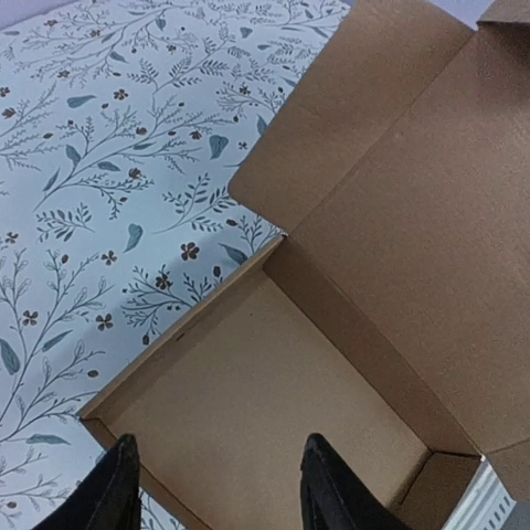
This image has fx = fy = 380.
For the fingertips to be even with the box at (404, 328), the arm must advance 0.131 m.
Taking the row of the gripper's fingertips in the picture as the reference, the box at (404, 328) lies above it.
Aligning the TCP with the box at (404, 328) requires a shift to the right.
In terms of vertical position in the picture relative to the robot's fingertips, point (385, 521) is further down.
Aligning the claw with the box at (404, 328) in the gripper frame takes 0.125 m right and 0.054 m down.
